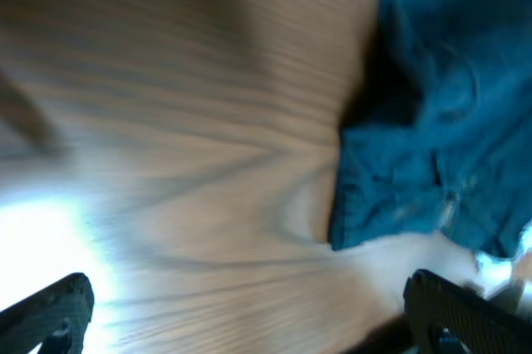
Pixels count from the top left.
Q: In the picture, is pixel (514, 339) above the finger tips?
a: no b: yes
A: a
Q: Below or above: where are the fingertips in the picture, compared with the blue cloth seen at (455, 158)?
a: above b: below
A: b
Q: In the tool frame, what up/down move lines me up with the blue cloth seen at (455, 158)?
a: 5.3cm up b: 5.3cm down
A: b
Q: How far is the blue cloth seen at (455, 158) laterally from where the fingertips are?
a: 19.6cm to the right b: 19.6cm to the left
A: a
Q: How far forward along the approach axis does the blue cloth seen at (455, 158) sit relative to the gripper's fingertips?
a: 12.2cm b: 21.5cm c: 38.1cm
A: b
